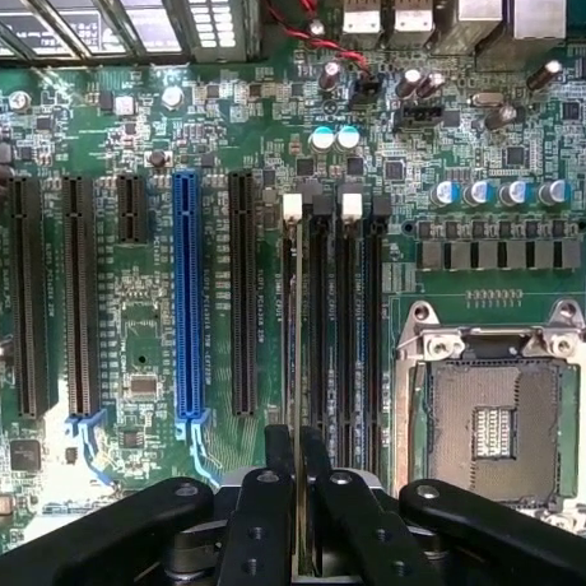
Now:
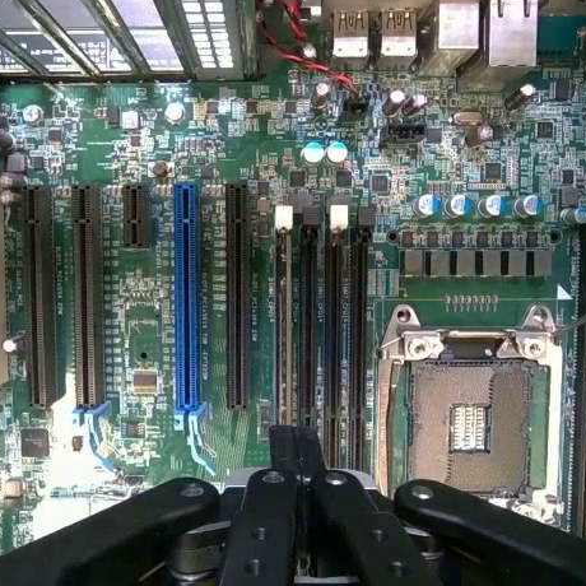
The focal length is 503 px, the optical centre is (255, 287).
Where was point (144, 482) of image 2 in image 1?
hidden
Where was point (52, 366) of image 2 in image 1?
[43, 372]
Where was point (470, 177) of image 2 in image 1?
[491, 163]
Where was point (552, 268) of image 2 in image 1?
[580, 259]
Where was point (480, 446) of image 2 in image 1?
[506, 452]
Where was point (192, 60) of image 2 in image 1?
[192, 39]
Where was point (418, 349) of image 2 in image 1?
[438, 349]
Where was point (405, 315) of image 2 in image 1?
[423, 312]
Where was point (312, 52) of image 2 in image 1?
[320, 29]
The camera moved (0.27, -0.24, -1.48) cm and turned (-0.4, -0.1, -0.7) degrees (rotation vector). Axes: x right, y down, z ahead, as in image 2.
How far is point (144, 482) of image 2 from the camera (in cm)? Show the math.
Same point in image 1: hidden, so can't triangulate
Estimated depth ≈ 21.0 cm
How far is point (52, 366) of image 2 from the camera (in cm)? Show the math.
Same point in image 1: (43, 372)
Lens distortion: small
Corrected for the turn = (43, 372) rotated by (0.4, 0.1, 0.7) degrees = (43, 366)
Shift in x = 43 - 52 = -9 px, too small to triangulate
Estimated depth ≈ 20.5 cm
